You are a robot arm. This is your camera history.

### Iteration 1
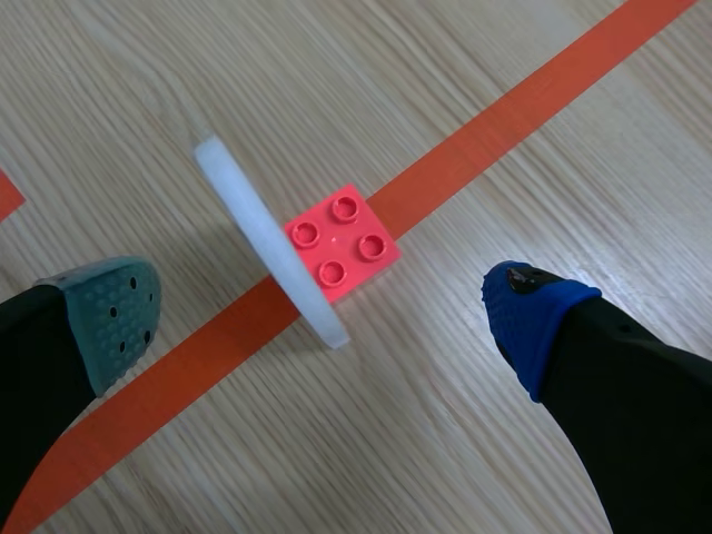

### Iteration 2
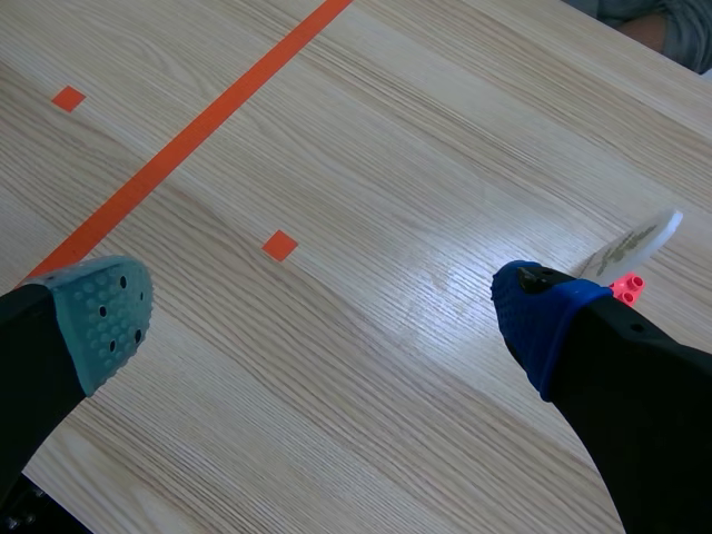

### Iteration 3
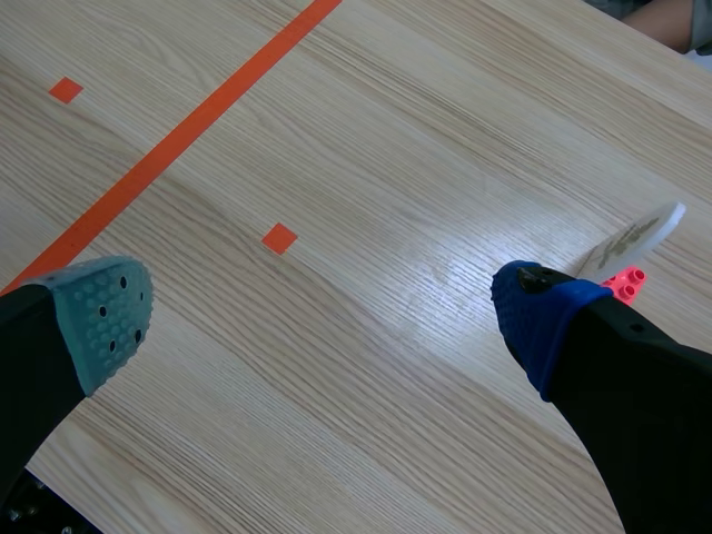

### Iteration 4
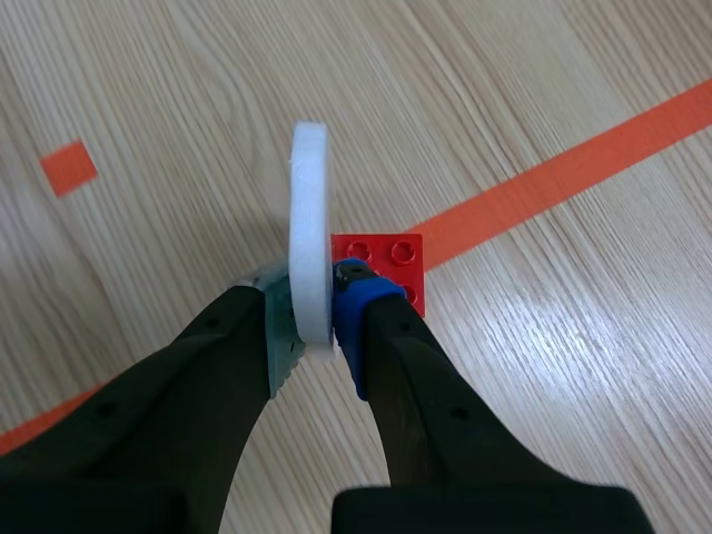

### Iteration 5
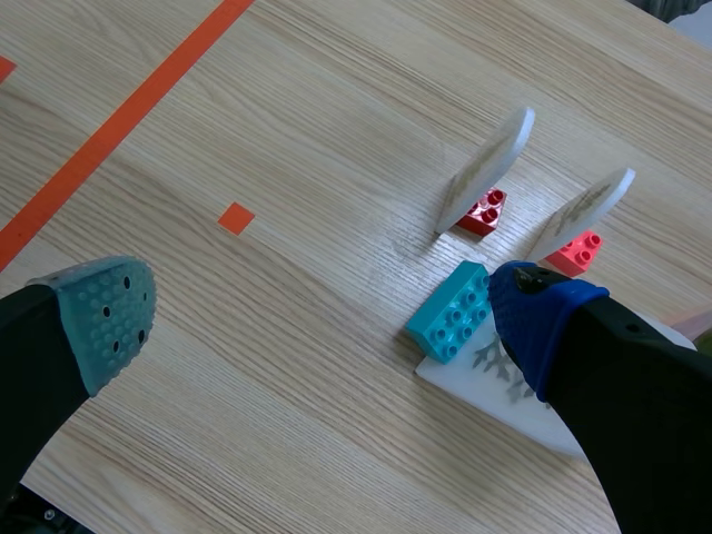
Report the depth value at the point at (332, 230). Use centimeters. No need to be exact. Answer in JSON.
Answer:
{"estimate_cm": 33}
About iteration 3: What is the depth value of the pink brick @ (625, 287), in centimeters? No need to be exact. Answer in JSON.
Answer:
{"estimate_cm": 32}
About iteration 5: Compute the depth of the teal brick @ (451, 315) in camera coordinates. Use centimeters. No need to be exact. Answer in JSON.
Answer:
{"estimate_cm": 28}
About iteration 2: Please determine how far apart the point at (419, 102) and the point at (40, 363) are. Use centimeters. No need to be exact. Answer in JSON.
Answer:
{"estimate_cm": 37}
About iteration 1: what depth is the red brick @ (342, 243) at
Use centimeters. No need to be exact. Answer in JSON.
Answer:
{"estimate_cm": 15}
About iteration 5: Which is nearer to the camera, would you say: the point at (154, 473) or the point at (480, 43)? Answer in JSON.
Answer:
{"estimate": "point at (154, 473)"}
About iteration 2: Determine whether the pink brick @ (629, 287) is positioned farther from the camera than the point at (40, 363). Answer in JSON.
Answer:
{"estimate": true}
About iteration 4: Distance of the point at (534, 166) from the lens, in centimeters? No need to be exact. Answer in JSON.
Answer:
{"estimate_cm": 20}
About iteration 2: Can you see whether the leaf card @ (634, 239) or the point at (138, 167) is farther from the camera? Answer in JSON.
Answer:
{"estimate": "point at (138, 167)"}
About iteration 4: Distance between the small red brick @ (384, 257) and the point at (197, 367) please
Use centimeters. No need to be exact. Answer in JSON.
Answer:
{"estimate_cm": 9}
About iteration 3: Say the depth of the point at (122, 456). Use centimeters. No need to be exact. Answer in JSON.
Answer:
{"estimate_cm": 27}
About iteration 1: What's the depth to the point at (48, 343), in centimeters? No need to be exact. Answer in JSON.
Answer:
{"estimate_cm": 8}
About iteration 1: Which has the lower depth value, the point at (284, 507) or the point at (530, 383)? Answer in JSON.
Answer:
{"estimate": "point at (530, 383)"}
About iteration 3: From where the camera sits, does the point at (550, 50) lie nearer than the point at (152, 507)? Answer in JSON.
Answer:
{"estimate": false}
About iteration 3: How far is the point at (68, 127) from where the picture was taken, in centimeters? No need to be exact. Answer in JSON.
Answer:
{"estimate_cm": 34}
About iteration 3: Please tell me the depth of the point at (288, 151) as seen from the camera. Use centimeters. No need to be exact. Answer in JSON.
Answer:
{"estimate_cm": 35}
